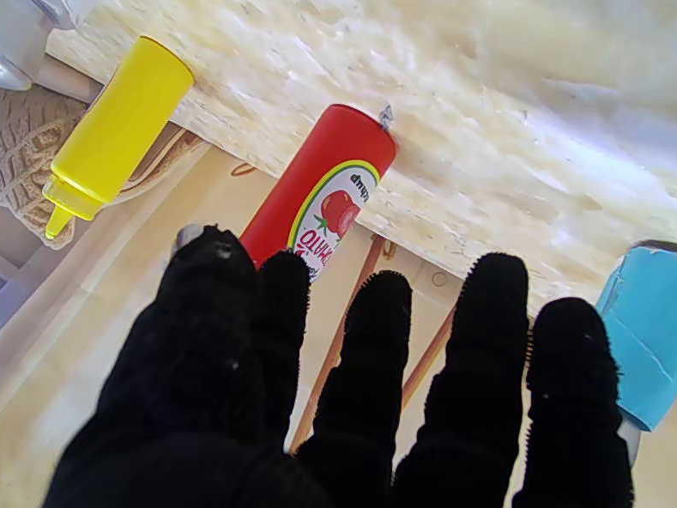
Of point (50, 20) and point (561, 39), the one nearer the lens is point (561, 39).
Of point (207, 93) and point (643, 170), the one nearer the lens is point (643, 170).
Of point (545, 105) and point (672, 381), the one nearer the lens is point (545, 105).
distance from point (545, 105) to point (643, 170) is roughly 4.0 centimeters
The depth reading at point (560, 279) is 29.7 centimeters.
